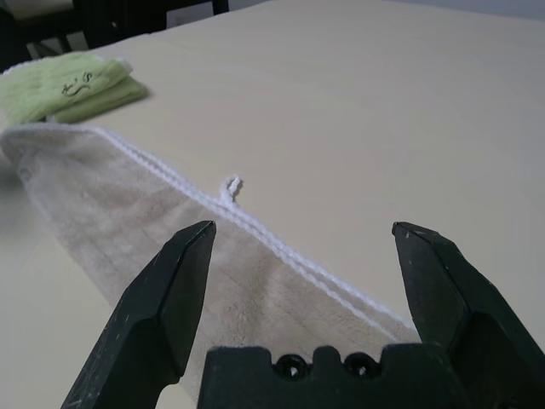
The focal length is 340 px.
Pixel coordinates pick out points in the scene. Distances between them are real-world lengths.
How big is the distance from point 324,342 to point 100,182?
0.793ft

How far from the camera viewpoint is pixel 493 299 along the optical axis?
0.254ft

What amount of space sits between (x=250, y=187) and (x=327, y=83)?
0.238 metres

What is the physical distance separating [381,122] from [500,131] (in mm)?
124

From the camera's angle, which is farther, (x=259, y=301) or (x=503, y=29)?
(x=503, y=29)

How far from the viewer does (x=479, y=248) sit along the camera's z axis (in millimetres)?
245

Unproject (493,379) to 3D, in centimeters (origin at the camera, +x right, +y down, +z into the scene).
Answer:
(4.9, 3.8, 7.2)

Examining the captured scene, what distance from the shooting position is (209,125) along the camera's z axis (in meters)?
0.396

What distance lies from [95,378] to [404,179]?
0.297 m

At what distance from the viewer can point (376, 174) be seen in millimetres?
314

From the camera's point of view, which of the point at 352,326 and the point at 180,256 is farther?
the point at 352,326

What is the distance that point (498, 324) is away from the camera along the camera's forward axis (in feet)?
0.234

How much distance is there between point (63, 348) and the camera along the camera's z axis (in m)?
0.216

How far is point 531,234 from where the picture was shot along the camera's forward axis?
0.827ft

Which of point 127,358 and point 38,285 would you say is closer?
point 127,358

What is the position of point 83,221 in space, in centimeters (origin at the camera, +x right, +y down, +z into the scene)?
(-15.6, 1.4, 28.3)

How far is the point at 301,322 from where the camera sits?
0.203m
